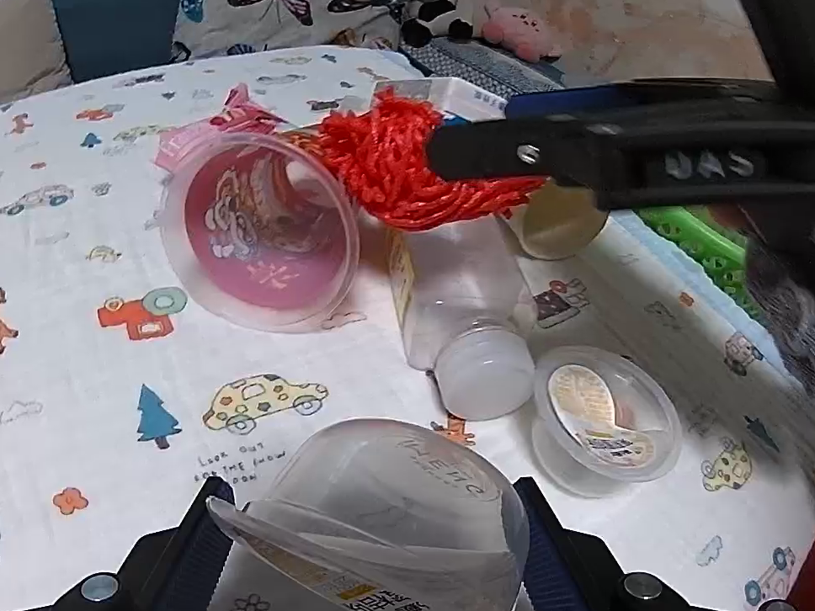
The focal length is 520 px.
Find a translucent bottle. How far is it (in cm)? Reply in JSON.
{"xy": [459, 289], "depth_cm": 22.2}
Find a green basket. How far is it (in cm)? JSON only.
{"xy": [688, 231], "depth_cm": 33.0}
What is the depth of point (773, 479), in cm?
21.6
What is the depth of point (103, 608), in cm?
6.3
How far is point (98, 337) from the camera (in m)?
0.221
